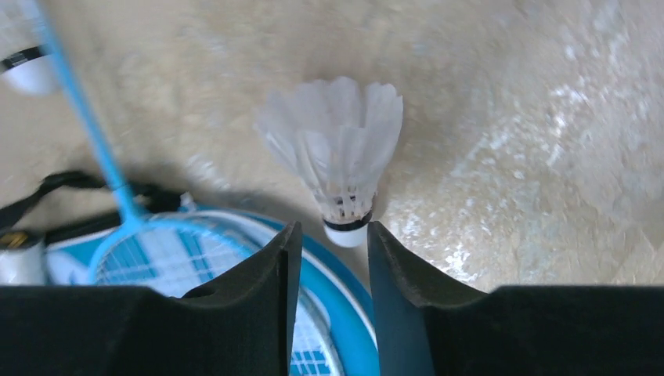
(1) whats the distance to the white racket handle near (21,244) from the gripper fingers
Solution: 25.2 centimetres
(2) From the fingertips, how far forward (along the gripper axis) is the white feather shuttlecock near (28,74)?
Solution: 10.0 centimetres
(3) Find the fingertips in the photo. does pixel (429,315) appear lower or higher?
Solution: lower
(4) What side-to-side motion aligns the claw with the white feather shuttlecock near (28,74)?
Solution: 18.4 centimetres to the left
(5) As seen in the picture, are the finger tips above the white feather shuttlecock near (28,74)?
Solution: no
